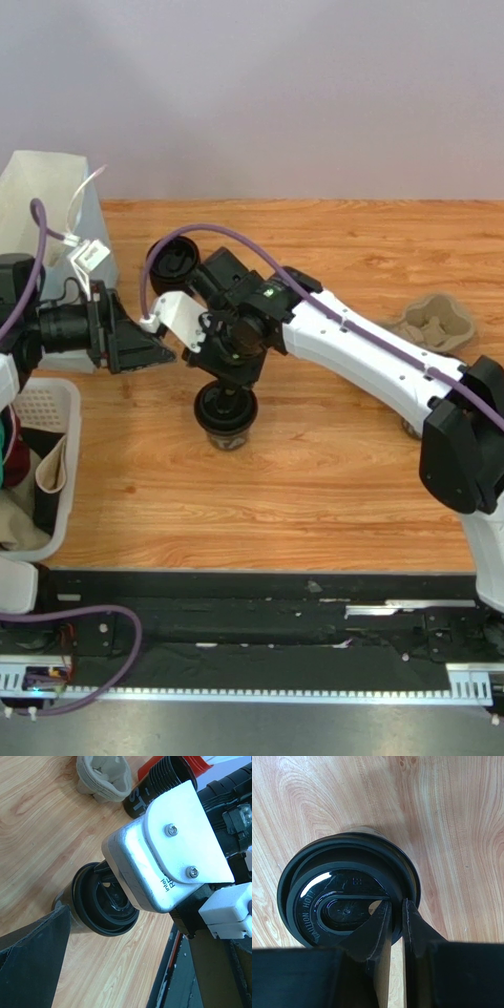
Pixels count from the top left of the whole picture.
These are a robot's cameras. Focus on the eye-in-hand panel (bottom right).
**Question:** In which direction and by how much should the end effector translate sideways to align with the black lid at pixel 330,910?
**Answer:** Left: 1.6 in

